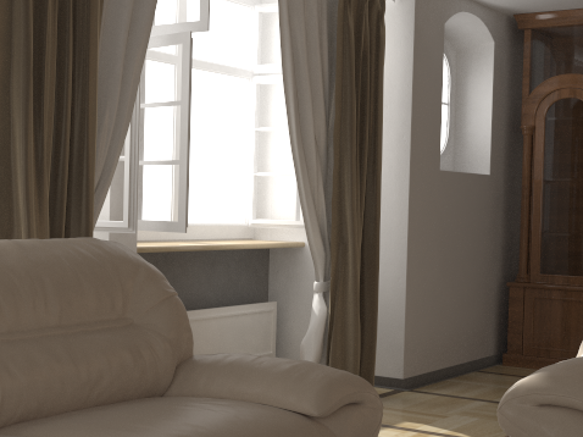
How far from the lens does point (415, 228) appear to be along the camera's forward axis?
6235 mm

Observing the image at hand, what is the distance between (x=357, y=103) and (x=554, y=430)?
292 centimetres

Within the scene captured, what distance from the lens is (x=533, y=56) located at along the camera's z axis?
7.30 metres

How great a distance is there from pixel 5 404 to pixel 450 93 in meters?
5.08

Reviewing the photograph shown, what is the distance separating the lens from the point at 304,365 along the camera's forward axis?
10.2 ft

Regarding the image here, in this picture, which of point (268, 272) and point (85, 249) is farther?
point (268, 272)

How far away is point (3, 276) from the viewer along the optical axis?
9.02ft

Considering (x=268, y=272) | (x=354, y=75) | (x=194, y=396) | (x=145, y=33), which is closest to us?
(x=194, y=396)

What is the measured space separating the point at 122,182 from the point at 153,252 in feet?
1.73

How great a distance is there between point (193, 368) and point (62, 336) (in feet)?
1.60

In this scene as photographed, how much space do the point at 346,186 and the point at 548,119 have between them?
215 cm

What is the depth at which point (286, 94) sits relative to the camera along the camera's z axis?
5361 mm

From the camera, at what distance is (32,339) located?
274 centimetres

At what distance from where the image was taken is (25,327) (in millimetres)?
2743

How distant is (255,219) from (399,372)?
1255 mm

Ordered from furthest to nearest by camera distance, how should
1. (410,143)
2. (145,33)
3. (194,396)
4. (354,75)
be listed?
(410,143) → (354,75) → (145,33) → (194,396)

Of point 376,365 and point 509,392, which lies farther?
point 376,365

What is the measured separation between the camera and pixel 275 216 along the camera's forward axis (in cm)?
660

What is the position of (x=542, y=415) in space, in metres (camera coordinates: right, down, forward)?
(0.71, 0.56, 3.17)

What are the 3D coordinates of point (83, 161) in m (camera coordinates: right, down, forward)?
(-0.76, -0.21, 3.92)

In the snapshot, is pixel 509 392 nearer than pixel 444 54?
Yes

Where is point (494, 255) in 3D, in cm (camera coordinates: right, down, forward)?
(132, 25, 731)

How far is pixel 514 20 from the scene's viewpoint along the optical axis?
7.48m
